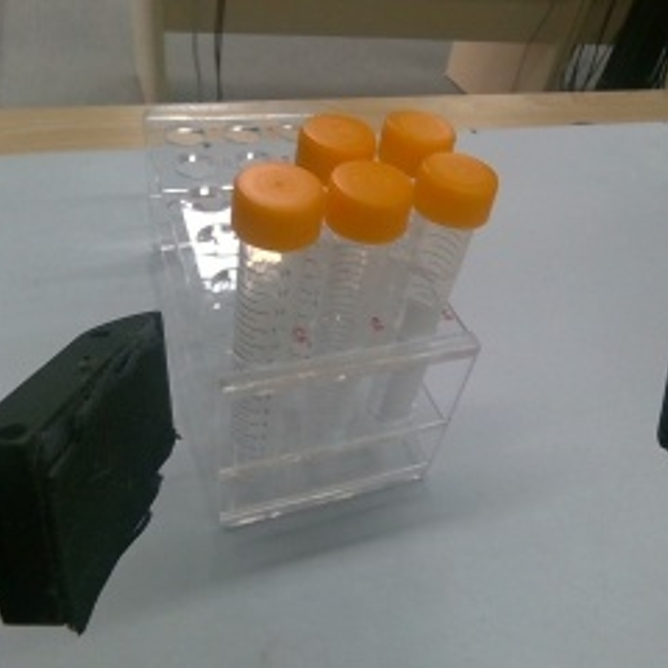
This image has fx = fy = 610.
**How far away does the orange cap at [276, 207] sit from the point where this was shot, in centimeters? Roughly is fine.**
13

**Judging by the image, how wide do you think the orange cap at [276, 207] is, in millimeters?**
21

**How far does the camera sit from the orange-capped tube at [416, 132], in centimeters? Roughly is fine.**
17

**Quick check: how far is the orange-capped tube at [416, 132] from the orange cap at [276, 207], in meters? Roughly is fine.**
0.06

